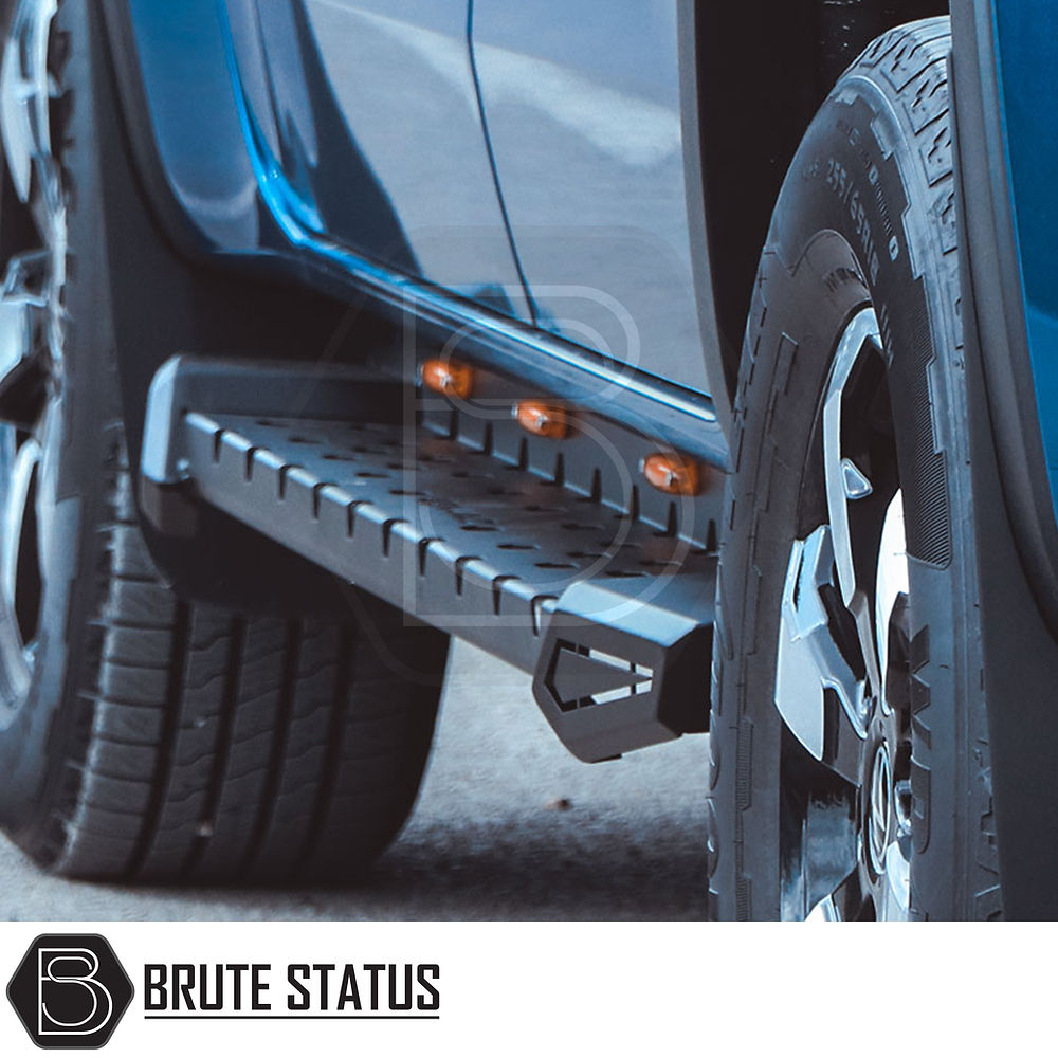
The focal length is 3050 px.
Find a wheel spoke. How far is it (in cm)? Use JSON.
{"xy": [849, 487], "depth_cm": 159.8}
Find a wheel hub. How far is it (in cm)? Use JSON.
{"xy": [847, 659], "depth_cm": 161.4}
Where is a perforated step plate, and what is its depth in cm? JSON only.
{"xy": [480, 562], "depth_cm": 190.0}
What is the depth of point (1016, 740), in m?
1.295
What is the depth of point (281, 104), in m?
2.273
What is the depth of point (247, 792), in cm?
243.9
